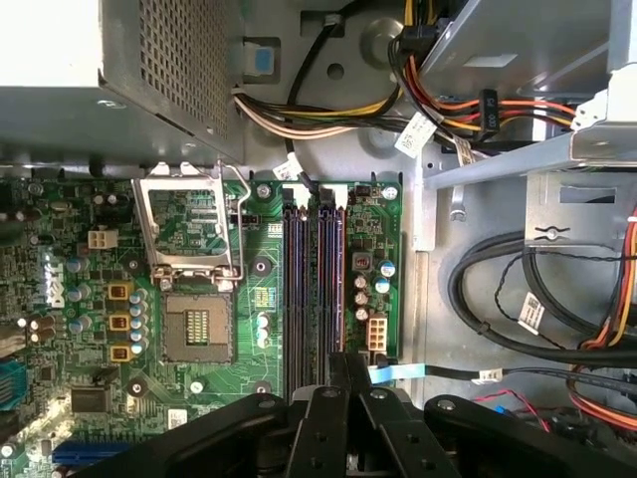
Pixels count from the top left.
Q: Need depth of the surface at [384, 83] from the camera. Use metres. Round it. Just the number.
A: 0.23
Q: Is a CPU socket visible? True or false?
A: true
